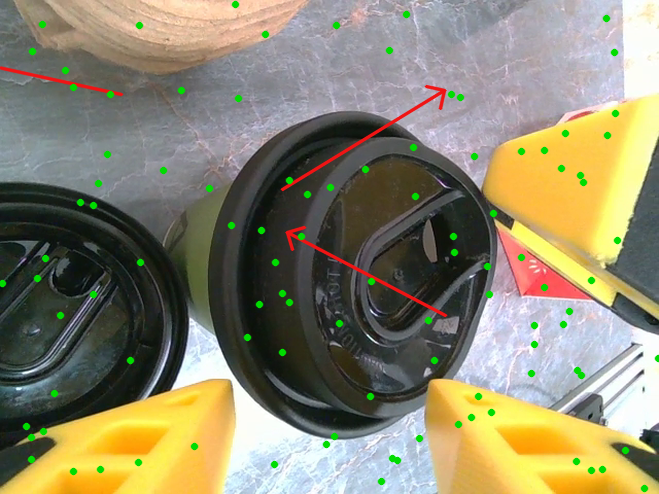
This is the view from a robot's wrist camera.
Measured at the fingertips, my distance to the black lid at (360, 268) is 3.1 centimetres.
